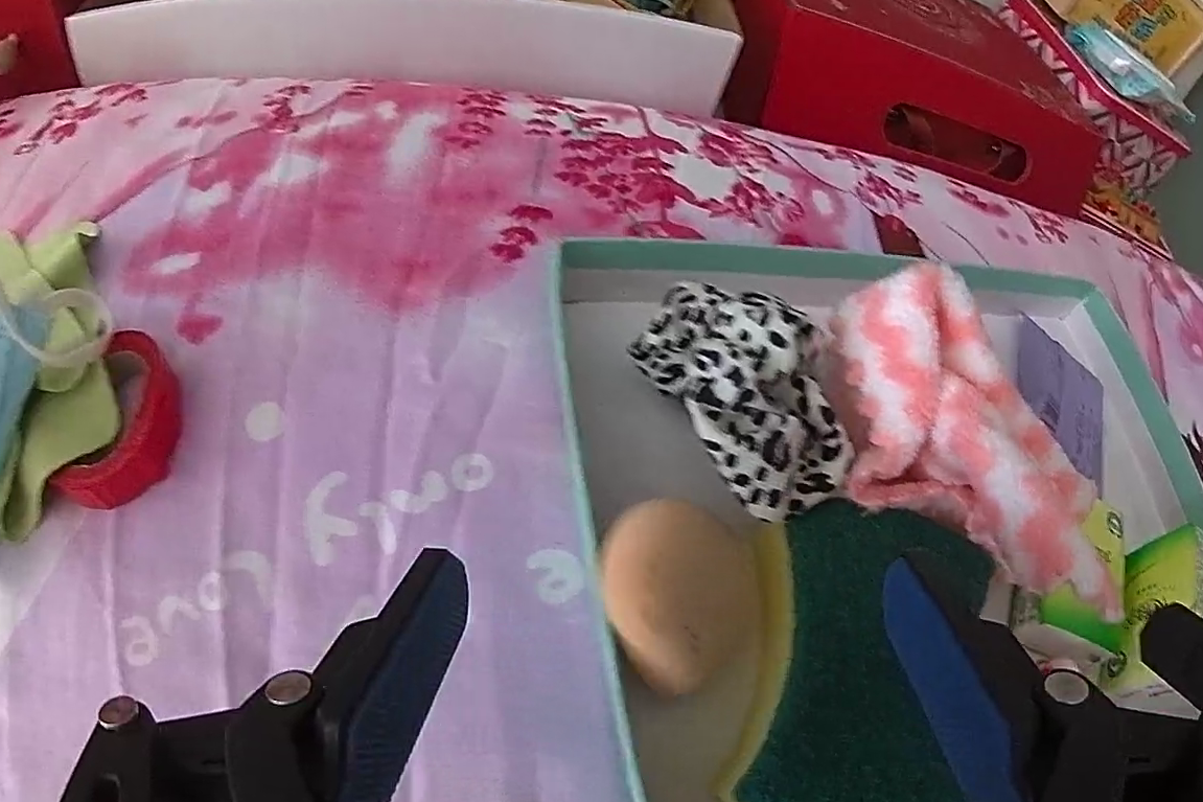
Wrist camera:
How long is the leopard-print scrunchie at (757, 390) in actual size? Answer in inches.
close to 3.0 in
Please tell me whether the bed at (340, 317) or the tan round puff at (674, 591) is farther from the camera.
The bed, by depth.
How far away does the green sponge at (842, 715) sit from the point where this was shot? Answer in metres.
Roughly 0.142 m from the viewpoint.
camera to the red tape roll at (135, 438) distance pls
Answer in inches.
It's roughly 5.4 in from the lens.
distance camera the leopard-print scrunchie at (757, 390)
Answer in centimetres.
15.2 cm or so.
